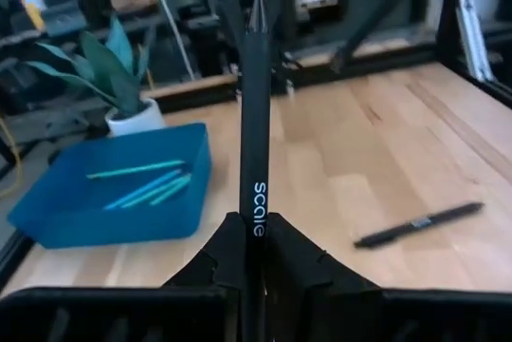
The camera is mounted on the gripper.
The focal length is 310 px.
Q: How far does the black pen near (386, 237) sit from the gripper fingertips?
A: Approximately 26.5 cm
